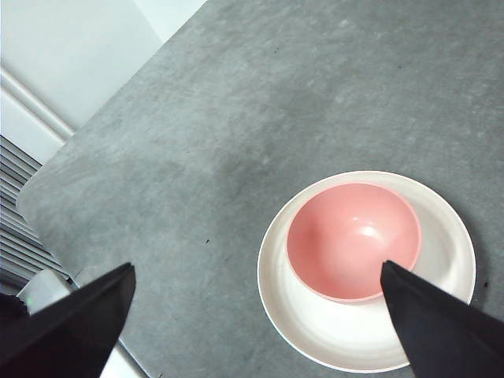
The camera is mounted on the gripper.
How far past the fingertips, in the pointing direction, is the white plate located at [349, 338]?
Approximately 14.8 cm.
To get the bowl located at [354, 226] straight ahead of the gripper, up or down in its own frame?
To aim directly at the bowl located at [354, 226], the end effector must shift, in its own frame, down.
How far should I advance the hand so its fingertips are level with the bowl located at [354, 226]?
Looks like 23.2 cm.
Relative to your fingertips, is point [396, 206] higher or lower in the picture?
In the picture, point [396, 206] appears higher than the fingertips.
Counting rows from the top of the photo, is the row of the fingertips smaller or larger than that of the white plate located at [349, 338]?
The row number is smaller for the fingertips.
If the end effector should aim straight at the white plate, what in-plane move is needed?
8.2 cm to the right and 17.2 cm down should do it.
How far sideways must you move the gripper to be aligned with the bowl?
Should be 10.2 cm to the right.
